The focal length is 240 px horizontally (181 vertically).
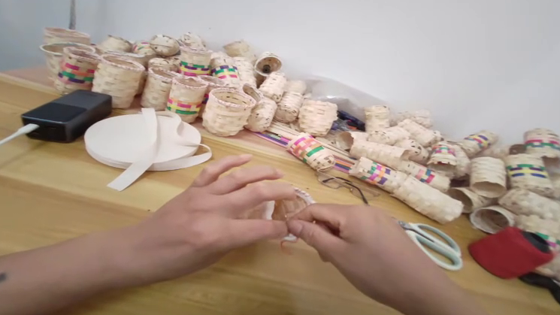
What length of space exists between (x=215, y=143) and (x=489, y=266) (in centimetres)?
53.2

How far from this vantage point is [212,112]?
1.441ft

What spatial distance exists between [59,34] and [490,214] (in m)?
1.06

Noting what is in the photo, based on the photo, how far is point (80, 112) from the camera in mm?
350

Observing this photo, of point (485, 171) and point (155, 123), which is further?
point (485, 171)

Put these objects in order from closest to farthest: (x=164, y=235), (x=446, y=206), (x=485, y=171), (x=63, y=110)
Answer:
(x=164, y=235), (x=63, y=110), (x=446, y=206), (x=485, y=171)

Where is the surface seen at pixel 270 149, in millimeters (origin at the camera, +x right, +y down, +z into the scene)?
(-20, -24, 508)

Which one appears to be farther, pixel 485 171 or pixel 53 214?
pixel 485 171

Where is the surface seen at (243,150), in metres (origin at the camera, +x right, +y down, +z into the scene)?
(-0.072, -0.019, 0.471)

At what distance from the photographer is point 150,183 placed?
33.4 centimetres

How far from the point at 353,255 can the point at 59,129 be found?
0.41 m

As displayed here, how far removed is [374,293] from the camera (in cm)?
17.2

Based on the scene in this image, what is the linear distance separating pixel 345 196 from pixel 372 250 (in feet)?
0.95

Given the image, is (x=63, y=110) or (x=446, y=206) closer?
(x=63, y=110)

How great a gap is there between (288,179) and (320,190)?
2.60 inches

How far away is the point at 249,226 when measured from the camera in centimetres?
18.7

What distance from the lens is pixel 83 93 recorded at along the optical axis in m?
0.39

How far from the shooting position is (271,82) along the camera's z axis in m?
0.58

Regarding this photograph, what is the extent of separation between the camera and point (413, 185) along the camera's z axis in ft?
1.51

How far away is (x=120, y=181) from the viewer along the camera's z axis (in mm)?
323

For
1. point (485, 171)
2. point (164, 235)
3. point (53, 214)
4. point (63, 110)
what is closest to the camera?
point (164, 235)

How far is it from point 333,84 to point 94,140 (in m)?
0.60

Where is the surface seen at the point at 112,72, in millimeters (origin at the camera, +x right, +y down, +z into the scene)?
(-292, -197, 396)
